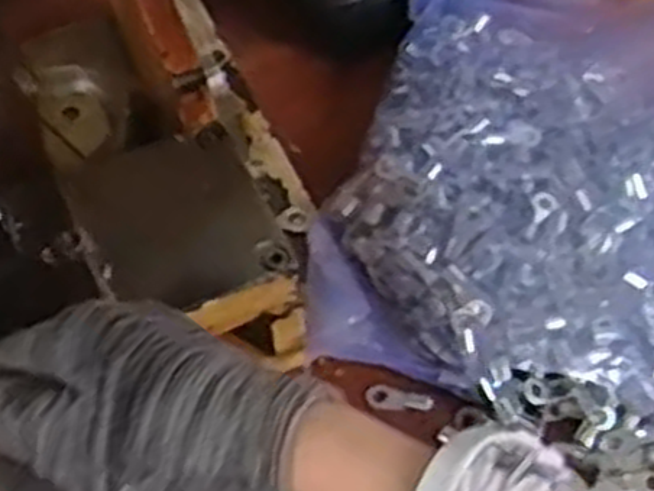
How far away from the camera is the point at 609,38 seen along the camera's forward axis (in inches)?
21.96

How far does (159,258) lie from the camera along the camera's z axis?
43.5 cm

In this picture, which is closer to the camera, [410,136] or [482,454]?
[482,454]

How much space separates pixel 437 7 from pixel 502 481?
0.335 metres

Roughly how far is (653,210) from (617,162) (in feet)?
0.099

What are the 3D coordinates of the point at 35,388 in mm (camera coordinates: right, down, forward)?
(-89, 44, 329)

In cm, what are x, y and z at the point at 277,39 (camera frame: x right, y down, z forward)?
(-2.8, -11.5, 61.5)

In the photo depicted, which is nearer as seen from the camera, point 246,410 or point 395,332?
point 246,410

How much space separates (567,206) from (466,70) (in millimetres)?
96

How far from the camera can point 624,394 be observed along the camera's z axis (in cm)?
47.1

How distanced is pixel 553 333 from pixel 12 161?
9.47 inches

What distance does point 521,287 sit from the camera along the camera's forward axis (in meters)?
0.483

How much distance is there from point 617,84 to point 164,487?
0.342 metres

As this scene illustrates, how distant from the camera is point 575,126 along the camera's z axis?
0.539m

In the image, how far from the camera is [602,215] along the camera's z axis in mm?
501

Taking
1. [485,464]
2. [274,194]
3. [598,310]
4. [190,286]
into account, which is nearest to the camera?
[485,464]

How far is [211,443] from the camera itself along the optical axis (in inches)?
11.83

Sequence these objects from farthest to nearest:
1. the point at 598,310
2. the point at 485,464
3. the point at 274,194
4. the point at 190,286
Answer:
1. the point at 274,194
2. the point at 598,310
3. the point at 190,286
4. the point at 485,464

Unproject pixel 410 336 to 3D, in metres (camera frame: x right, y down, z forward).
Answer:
(0.038, 0.041, 0.500)

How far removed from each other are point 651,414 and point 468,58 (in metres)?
0.197

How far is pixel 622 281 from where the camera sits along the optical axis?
49.0 cm

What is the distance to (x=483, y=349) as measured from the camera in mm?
474
